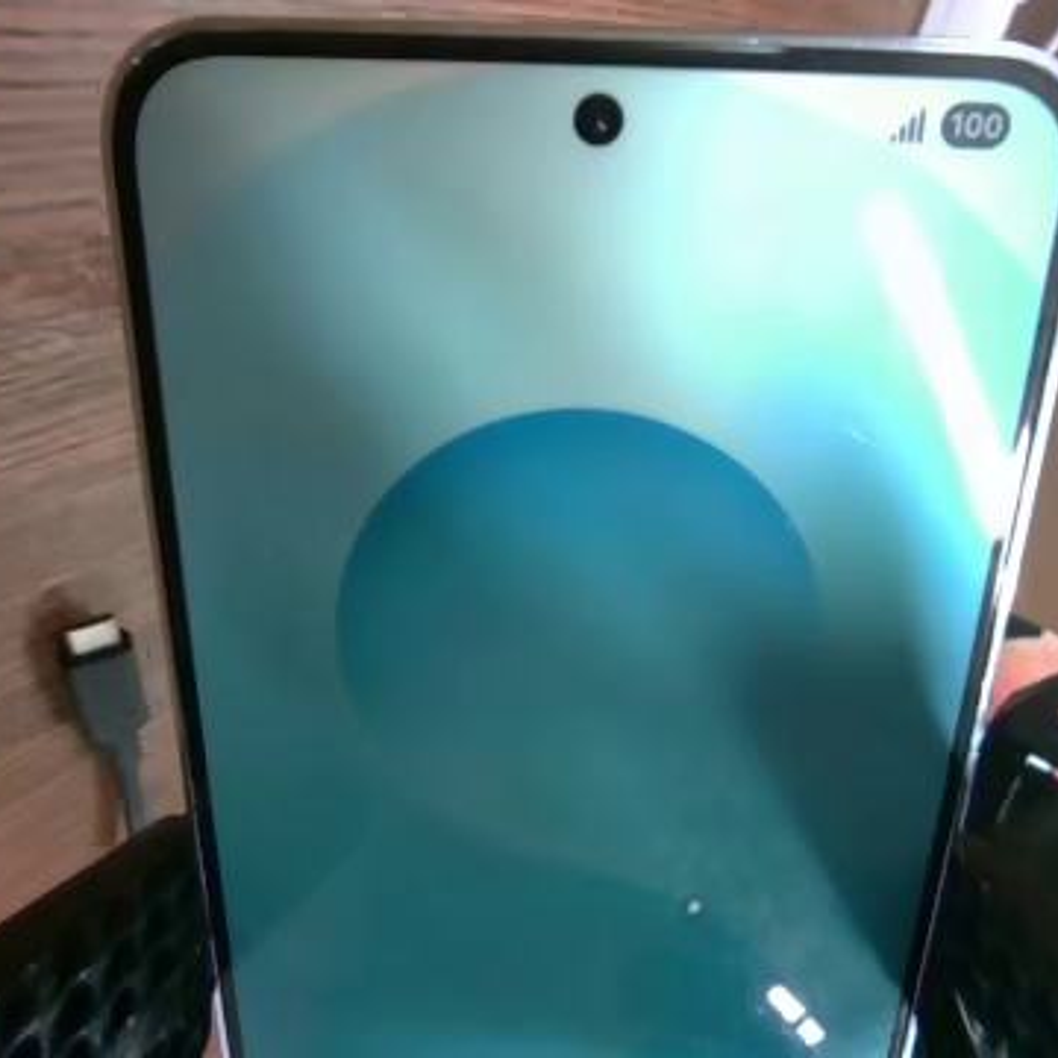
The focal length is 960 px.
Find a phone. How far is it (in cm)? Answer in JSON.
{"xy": [601, 298], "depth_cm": 6.6}
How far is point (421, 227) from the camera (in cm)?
6.4
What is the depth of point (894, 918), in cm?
8.5
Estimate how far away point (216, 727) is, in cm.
7.7
